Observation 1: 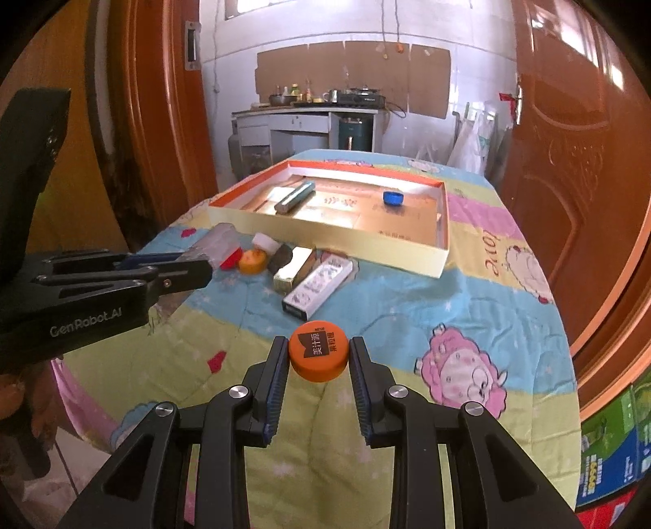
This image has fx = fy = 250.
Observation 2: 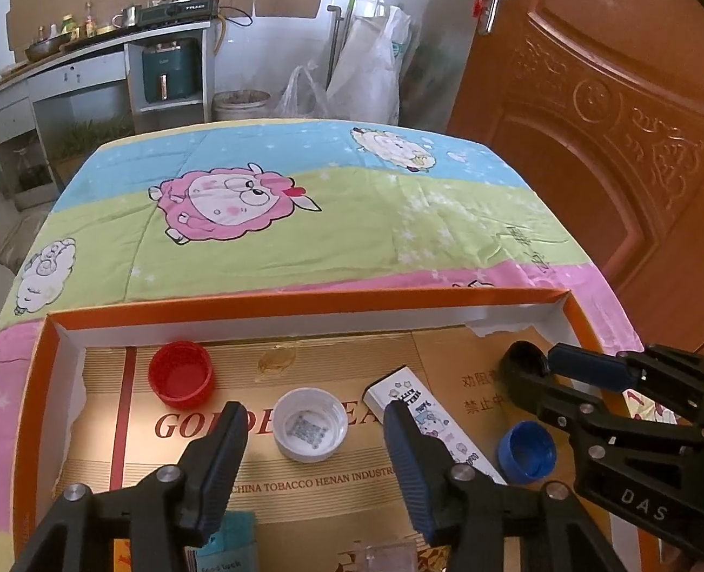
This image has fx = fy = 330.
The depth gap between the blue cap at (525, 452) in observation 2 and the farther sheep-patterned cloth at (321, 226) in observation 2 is 99 millimetres.
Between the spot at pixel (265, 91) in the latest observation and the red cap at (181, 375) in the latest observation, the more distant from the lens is the spot at pixel (265, 91) in the latest observation.
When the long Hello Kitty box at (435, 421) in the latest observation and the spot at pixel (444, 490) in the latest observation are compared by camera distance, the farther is the long Hello Kitty box at (435, 421) in the latest observation.
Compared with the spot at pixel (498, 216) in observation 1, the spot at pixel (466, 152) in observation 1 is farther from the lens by 800 millimetres.
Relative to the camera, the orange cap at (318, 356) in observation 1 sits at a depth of 113 millimetres.
